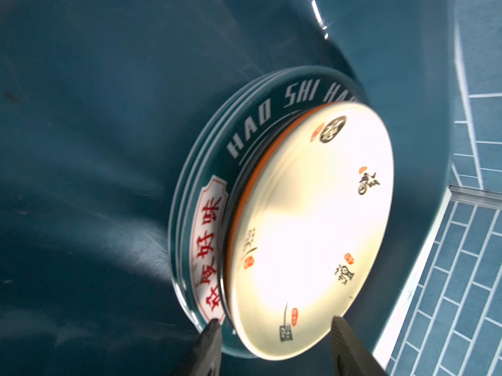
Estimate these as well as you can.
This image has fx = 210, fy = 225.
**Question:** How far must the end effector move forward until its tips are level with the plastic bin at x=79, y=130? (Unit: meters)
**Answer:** 0.023 m

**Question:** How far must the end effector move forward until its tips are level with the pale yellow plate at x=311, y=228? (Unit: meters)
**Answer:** 0.056 m

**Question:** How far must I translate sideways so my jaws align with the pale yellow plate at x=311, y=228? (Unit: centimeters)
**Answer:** 2.2 cm to the right

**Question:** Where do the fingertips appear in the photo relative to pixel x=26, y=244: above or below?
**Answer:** below

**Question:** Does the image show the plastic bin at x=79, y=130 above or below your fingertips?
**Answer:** above

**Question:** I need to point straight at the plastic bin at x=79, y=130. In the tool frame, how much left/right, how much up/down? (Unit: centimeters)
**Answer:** 7.9 cm to the left; 7.3 cm up

